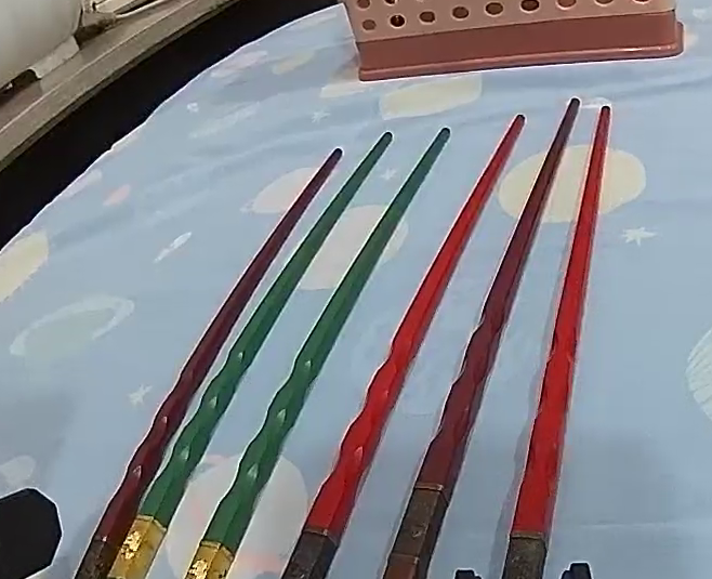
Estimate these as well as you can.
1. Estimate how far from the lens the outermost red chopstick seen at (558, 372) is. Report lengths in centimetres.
The estimated depth of the outermost red chopstick seen at (558, 372) from the camera is 15.9 centimetres.
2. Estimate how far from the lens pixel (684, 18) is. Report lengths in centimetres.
The estimated depth of pixel (684, 18) from the camera is 34.8 centimetres.
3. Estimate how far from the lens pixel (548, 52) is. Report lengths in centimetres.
The estimated depth of pixel (548, 52) from the camera is 33.2 centimetres.
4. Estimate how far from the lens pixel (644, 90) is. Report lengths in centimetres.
The estimated depth of pixel (644, 90) from the camera is 27.1 centimetres.
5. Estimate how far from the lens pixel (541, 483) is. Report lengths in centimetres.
The estimated depth of pixel (541, 483) from the camera is 13.5 centimetres.
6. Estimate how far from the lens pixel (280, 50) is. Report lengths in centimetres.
The estimated depth of pixel (280, 50) from the camera is 52.1 centimetres.
